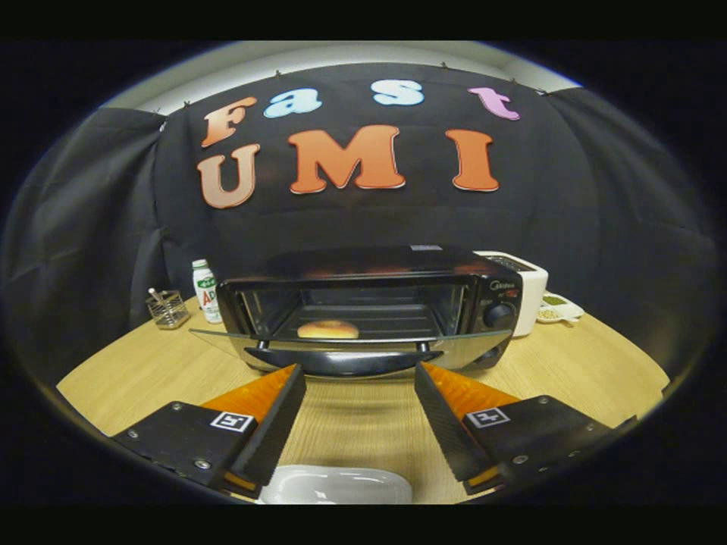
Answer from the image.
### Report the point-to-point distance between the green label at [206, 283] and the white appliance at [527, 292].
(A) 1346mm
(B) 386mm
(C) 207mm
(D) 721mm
D

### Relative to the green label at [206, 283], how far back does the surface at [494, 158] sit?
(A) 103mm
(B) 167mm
A

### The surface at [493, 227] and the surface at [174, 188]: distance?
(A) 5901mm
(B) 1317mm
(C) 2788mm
B

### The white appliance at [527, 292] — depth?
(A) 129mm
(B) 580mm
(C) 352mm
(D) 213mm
C

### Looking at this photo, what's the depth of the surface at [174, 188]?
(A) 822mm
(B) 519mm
A

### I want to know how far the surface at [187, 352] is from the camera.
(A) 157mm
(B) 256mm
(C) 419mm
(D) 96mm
C

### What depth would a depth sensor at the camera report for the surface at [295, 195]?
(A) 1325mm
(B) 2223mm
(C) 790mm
C

